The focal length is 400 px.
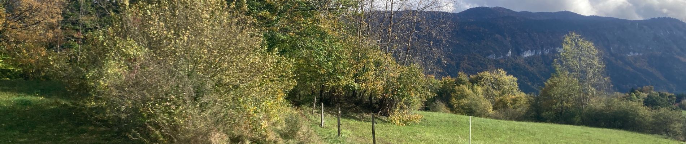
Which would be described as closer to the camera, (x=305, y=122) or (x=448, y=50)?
(x=305, y=122)

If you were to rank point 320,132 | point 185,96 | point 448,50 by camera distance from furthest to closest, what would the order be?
point 448,50 → point 320,132 → point 185,96

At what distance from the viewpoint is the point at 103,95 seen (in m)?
8.69

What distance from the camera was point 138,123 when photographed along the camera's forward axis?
27.6 feet

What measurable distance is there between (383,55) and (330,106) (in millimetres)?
5257

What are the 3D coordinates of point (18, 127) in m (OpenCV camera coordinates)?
(-8.36, 1.43, 10.38)

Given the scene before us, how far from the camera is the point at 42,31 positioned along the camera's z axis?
26.3 m

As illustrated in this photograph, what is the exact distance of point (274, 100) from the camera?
11.4 m

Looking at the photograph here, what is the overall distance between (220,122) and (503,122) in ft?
101

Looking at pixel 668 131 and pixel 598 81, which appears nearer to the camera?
pixel 668 131

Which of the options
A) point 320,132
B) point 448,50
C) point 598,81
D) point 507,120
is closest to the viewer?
point 320,132

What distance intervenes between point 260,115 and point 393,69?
52.5 feet

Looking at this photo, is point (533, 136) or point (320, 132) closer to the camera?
point (320, 132)

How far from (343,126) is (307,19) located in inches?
217

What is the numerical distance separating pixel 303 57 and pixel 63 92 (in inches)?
429

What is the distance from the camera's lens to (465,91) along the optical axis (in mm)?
57625

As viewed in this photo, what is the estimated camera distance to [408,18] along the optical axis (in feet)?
89.6

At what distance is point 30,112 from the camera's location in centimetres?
1229

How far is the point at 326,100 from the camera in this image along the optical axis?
28.2 meters

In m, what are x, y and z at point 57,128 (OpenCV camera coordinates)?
(-7.52, 1.50, 10.60)

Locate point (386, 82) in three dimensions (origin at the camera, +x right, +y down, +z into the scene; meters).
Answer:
(2.71, 0.66, 24.84)

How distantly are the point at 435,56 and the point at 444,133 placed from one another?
6127 millimetres

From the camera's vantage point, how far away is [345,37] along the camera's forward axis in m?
24.5
